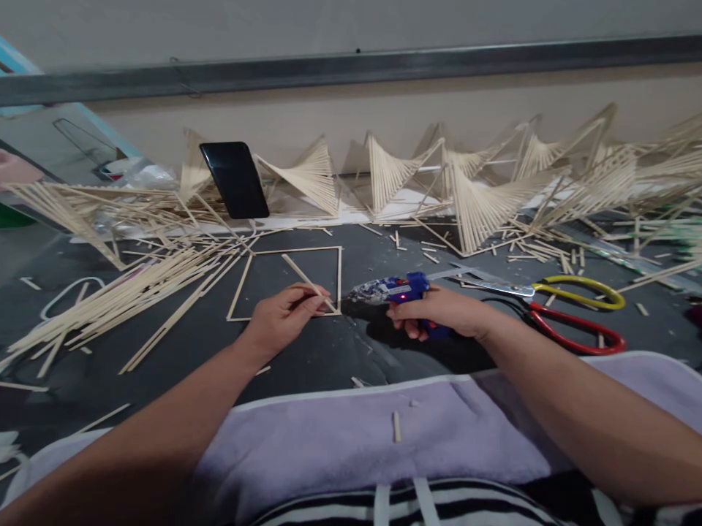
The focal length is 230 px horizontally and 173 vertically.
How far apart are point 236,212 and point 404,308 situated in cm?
37.8

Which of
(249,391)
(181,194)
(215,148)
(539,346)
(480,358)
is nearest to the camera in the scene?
(539,346)

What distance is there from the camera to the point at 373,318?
0.326 m

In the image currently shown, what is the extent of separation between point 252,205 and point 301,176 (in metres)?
0.116

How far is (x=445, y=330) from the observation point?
0.869ft

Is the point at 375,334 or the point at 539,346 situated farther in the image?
the point at 375,334

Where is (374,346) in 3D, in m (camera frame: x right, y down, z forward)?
(0.032, 0.144, 0.297)

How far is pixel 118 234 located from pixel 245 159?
33.8cm

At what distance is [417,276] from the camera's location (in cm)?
25.9

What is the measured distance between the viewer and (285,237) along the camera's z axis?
17.93 inches

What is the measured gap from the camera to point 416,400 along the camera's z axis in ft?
0.810

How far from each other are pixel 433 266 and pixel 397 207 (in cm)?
20.5

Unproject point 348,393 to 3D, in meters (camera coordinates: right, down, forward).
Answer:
(-0.002, 0.192, 0.257)

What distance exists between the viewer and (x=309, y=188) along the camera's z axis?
445 mm

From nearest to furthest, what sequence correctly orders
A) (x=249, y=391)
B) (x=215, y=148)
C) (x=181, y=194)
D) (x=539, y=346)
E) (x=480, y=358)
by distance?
1. (x=539, y=346)
2. (x=249, y=391)
3. (x=480, y=358)
4. (x=215, y=148)
5. (x=181, y=194)

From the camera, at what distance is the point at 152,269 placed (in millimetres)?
401

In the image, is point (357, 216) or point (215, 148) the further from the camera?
point (357, 216)

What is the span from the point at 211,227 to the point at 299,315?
348mm

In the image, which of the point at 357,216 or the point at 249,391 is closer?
the point at 249,391

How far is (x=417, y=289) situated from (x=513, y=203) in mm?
246

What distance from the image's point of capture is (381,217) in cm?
47.6

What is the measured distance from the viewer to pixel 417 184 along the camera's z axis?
0.552 meters

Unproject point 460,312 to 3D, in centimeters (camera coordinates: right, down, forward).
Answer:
(11.2, 6.7, 23.4)
